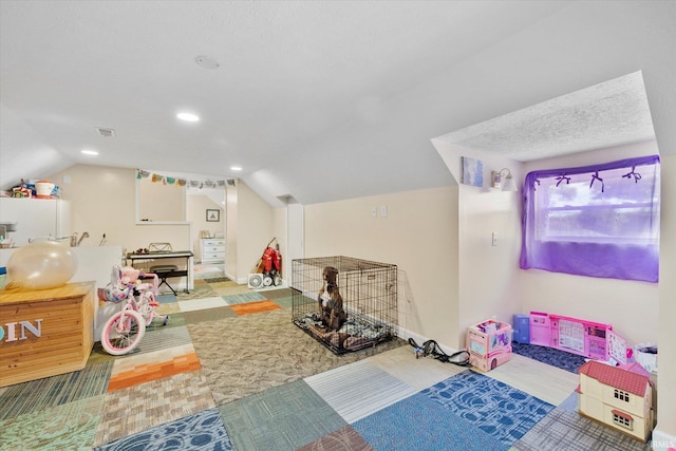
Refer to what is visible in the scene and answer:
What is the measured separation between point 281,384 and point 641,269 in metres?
3.50

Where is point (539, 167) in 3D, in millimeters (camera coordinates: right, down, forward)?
(2430, -702, 3504)

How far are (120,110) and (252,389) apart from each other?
276 centimetres

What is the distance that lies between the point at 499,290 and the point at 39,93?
474 centimetres

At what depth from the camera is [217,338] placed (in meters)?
3.48

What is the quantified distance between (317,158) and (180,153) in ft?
6.85

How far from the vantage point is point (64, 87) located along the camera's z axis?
2.22m

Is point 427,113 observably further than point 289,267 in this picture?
No

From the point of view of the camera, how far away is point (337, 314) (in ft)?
11.2

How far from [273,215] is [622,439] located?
633cm

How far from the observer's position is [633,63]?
4.80ft

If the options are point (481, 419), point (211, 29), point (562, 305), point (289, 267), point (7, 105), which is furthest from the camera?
point (289, 267)

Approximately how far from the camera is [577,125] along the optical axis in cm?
236

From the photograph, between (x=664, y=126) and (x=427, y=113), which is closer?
(x=664, y=126)

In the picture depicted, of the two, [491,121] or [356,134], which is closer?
[491,121]

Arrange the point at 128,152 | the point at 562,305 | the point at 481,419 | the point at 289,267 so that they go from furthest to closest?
the point at 289,267
the point at 128,152
the point at 562,305
the point at 481,419

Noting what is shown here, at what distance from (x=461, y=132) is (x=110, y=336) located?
419cm

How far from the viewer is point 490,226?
324 cm

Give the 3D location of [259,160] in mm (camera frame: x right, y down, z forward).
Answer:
(-1251, -1041, 4613)

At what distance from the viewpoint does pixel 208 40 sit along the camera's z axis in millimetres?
1644

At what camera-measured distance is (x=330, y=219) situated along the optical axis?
486 centimetres

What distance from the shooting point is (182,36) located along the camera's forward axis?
63.3 inches

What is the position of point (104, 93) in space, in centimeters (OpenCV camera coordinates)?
(-188, -106, 233)
